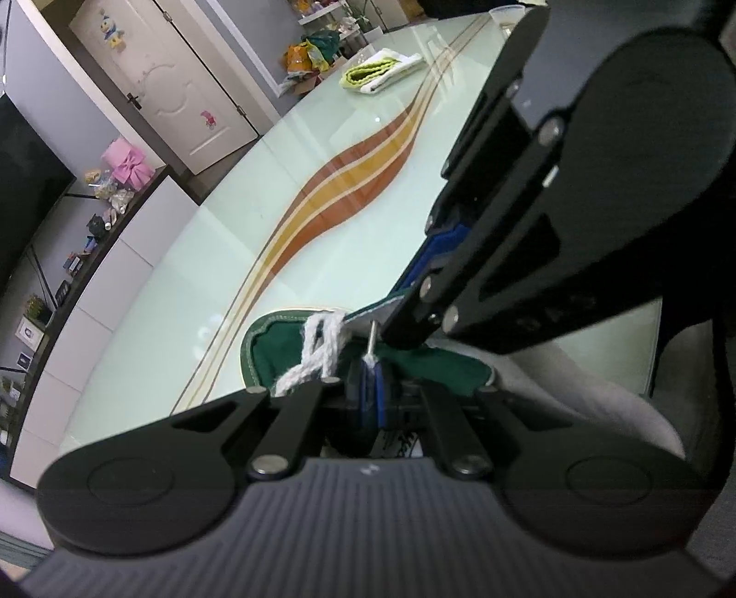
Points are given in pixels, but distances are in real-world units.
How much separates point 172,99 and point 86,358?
200.1 cm

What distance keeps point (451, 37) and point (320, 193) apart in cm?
55.4

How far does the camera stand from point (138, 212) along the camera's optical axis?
1294 millimetres

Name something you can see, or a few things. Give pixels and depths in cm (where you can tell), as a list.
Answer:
- green shoe (275, 349): 22.4 cm
- white lace (318, 354)

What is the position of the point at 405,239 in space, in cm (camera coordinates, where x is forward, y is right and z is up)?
(30.1, 3.0, 4.3)

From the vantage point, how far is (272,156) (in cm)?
57.1

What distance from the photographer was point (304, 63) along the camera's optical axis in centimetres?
199.7

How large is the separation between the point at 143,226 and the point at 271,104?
1.328 m

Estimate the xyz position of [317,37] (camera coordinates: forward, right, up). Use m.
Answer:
(1.963, -0.388, 1.800)

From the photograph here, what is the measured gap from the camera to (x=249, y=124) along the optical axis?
7.441 ft

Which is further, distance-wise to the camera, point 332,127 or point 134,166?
point 134,166

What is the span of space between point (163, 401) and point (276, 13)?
8.896 ft

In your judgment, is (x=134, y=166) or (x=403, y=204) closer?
(x=403, y=204)

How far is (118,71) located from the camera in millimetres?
1741

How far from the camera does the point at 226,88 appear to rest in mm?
2009

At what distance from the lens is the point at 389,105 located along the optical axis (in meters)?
0.493

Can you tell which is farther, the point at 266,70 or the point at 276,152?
the point at 266,70

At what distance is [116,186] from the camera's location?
1349 mm
